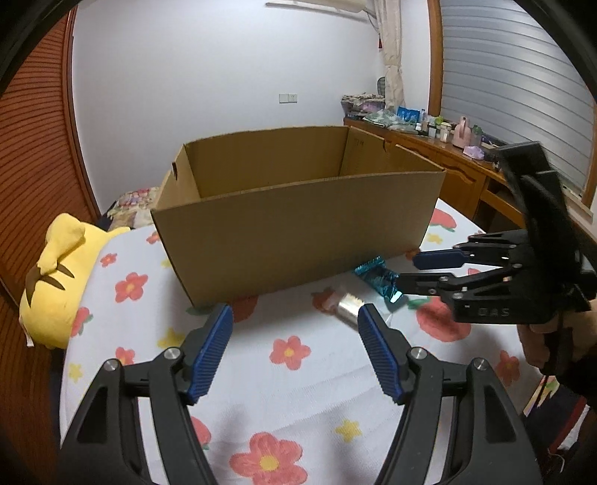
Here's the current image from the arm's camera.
Input: Which is the more faraway one, point <121, 177> or point <279, 269>?
Output: point <121, 177>
Input: Estimate the camera's range to point <202, 300>. No need to be exact.
Output: 22 cm
Input: What's the length of the vector from point <331, 196> to point <320, 76>? No need to be exact.
Output: 218 cm
Input: Work out how far point <111, 263> is from the camera's viewpoint. No need to be exact.
Output: 27 cm
Input: How much distance lies between point <111, 263> and point <202, 300>, point to point? No need to be exact.
Output: 21 cm
Input: How far does the camera sit from point <320, 76>? No need to be exact.
Output: 170 cm
Input: At what distance from the camera does point <302, 384> appear? No need to be exact.
Output: 17 cm
Input: Can you tell how far point <331, 196> is from the camera? No need to be exact.
Output: 19 cm
